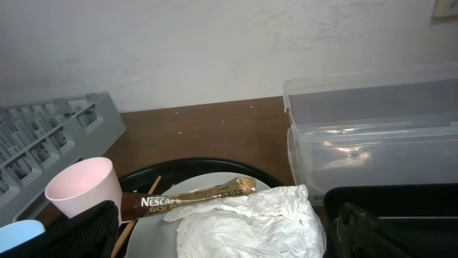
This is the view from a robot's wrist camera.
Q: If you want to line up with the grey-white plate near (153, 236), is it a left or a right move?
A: left
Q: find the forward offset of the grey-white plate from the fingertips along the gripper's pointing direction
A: 13.4 centimetres
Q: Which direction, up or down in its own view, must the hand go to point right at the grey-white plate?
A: down
